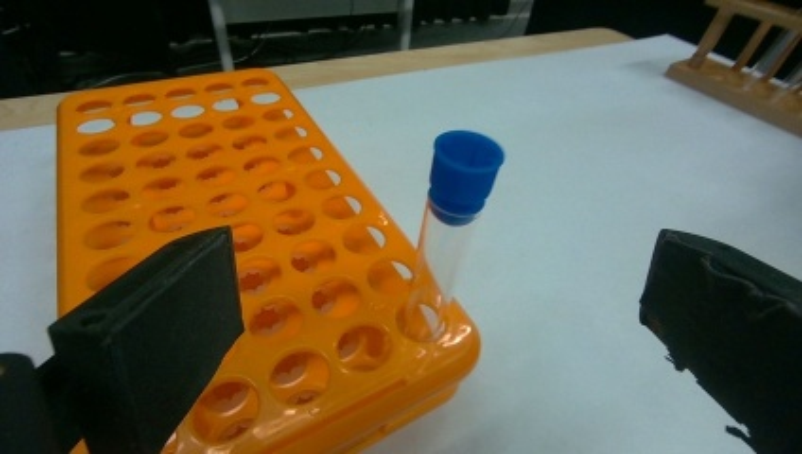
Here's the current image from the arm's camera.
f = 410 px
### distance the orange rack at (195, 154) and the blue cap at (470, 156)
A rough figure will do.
Around 0.17 meters, point to point.

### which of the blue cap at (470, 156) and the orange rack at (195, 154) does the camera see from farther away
The orange rack.

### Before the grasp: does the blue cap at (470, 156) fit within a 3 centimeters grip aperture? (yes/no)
Yes.

